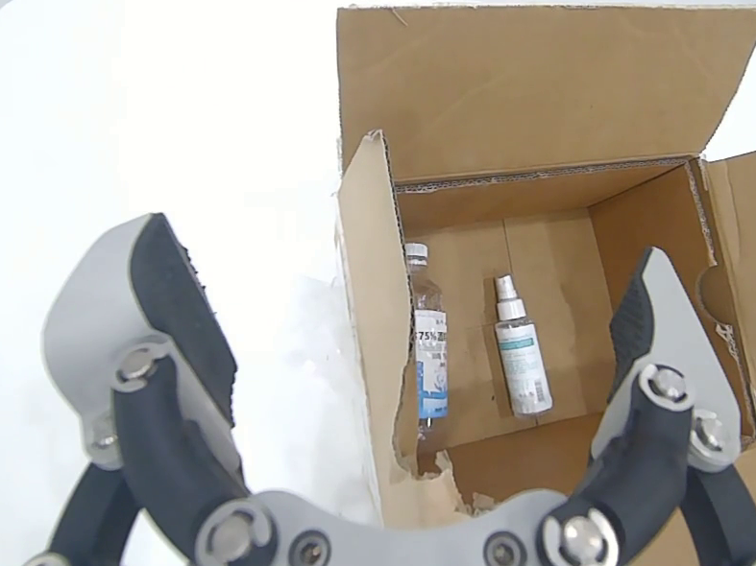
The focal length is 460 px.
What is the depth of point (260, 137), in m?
0.475
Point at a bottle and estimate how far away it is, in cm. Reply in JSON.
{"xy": [520, 351], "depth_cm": 44.5}
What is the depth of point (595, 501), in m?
0.066
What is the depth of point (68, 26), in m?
0.454
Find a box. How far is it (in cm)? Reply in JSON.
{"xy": [532, 143], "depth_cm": 33.0}
